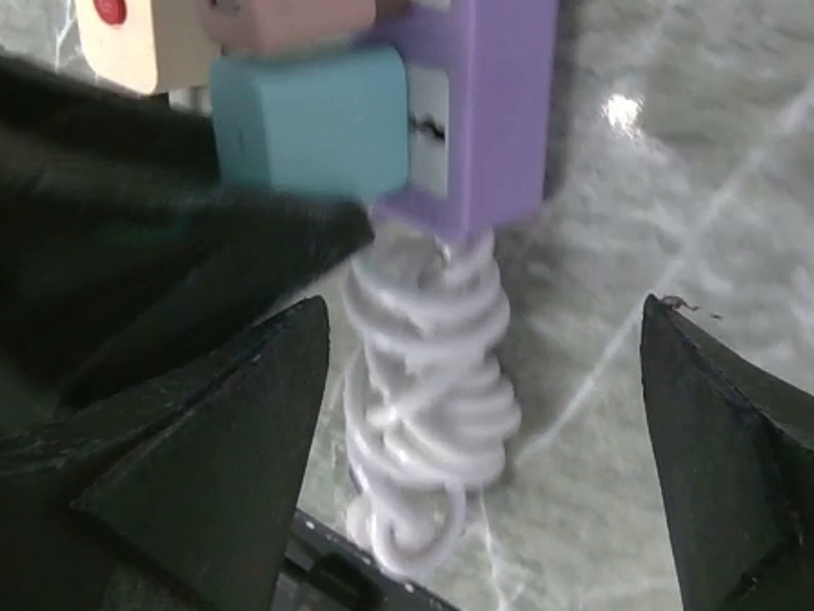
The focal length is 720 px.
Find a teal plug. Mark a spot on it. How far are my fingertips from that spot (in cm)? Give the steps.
Where the fingertips would meet: pixel (480, 316), depth ~ 14.9 cm
Teal plug: pixel (313, 126), depth ~ 17.0 cm
Forward = object depth - fingertip depth = 17.0 - 14.9 = 2.1 cm
Right of the fingertips ~ -4.1 cm
Down from the fingertips ~ -4.2 cm
Straight-line distance = sqrt(forward**2 + right**2 + down**2) = sqrt(2.1**2 + (-4.1)**2 + (-4.2)**2) = 6.2 cm
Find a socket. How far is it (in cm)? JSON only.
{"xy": [142, 39], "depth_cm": 25.0}
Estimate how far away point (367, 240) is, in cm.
18.2
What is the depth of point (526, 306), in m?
0.242
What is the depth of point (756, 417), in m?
0.086
